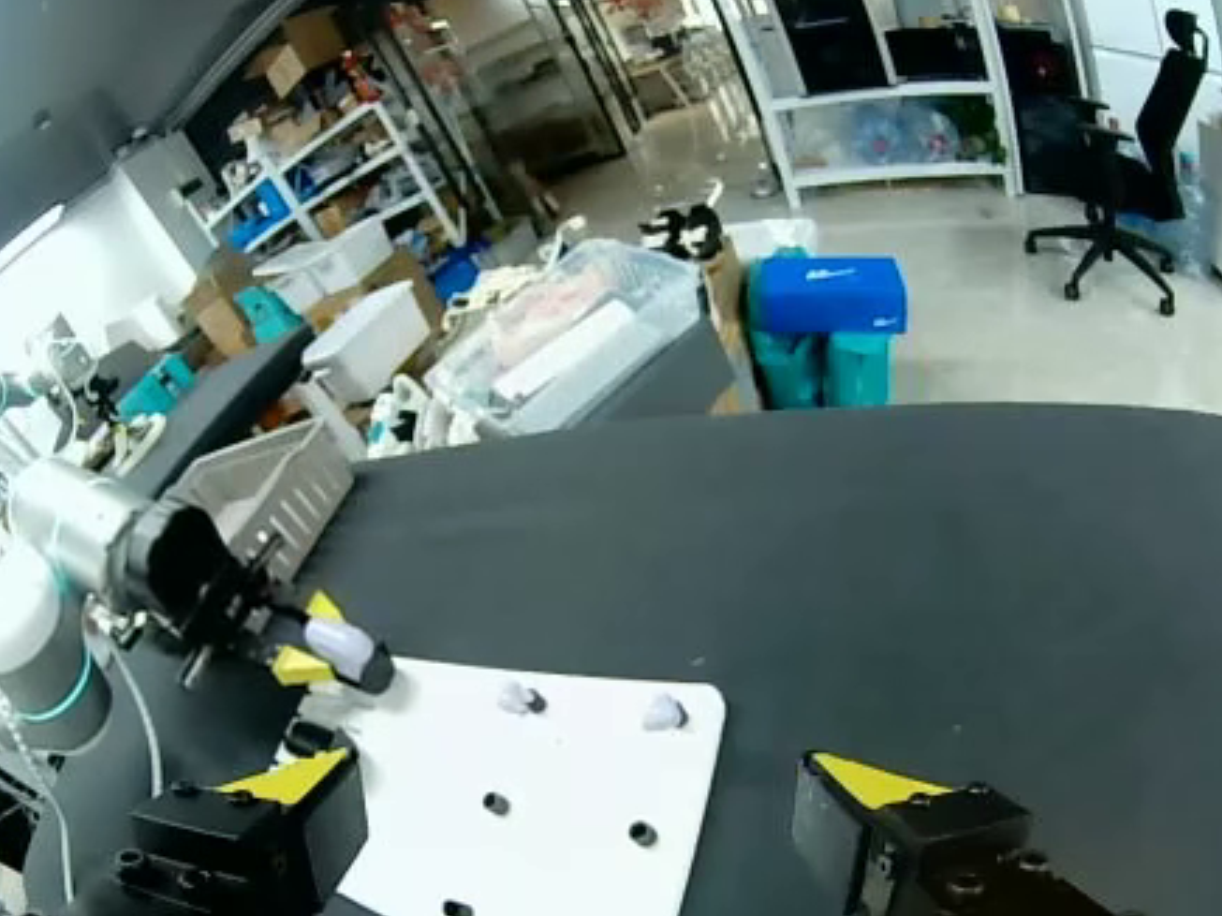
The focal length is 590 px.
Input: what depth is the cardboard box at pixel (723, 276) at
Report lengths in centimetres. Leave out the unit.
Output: 121.4
